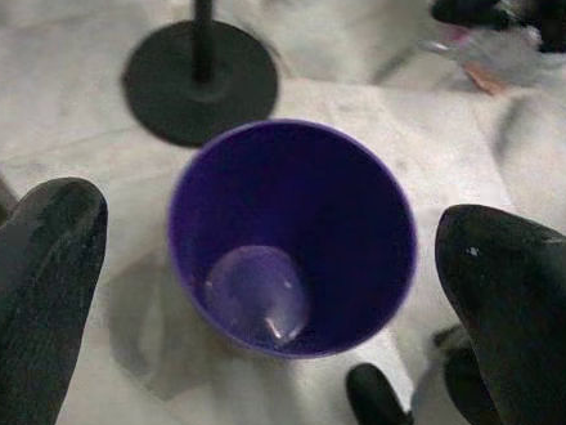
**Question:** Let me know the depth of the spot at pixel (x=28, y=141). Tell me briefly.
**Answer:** The spot at pixel (x=28, y=141) sits about 86.0 cm away.

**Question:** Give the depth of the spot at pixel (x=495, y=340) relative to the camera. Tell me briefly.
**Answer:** It's about 8.6 cm away.

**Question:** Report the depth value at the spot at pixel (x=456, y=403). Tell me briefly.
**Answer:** About 50.9 cm.

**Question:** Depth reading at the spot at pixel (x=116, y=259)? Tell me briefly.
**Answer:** Estimated at 81.2 cm.

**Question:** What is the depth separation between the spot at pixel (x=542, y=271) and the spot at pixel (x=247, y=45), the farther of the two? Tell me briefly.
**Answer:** The gap is 90.7 cm.

